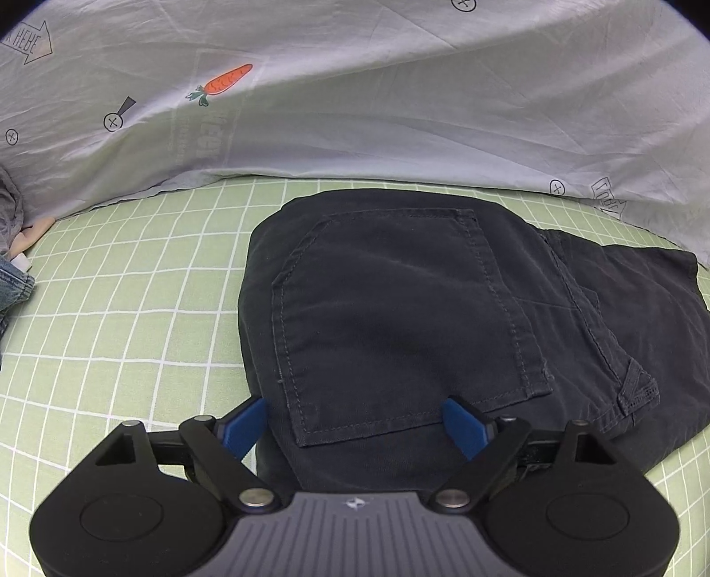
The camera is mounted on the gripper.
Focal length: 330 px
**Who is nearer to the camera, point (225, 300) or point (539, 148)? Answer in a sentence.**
For point (225, 300) versus point (539, 148), closer to the camera is point (225, 300).

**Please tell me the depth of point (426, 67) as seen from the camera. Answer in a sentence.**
The distance from the camera to point (426, 67) is 11.1 inches.

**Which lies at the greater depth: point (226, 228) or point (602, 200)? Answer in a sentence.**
Between point (226, 228) and point (602, 200), the greater distance from the camera belongs to point (602, 200).

